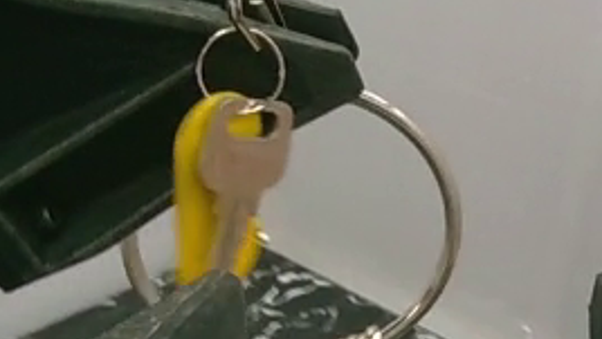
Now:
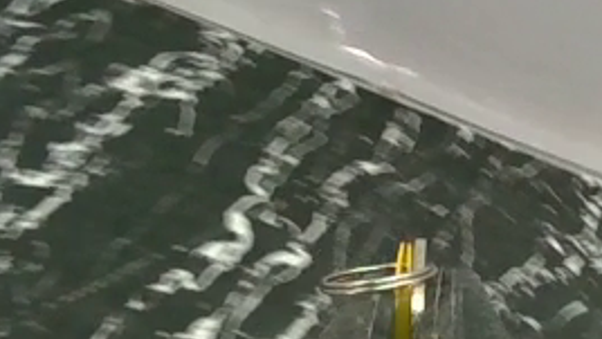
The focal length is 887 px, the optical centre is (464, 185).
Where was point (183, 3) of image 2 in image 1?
[396, 307]
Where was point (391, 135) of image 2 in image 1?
out of view
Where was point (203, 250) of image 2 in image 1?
out of view
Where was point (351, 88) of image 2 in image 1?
out of view
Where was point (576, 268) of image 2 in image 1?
out of view
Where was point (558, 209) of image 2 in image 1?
out of view
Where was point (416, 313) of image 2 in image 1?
moved
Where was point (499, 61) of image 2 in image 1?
out of view
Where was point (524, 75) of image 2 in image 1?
out of view
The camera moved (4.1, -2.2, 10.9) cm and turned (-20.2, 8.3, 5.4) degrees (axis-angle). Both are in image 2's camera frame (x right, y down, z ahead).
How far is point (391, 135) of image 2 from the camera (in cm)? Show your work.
Same point in image 1: out of view, so can't triangulate
Depth: about 66.4 cm
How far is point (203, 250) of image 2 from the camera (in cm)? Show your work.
Same point in image 1: out of view, so can't triangulate
Depth: about 56.2 cm
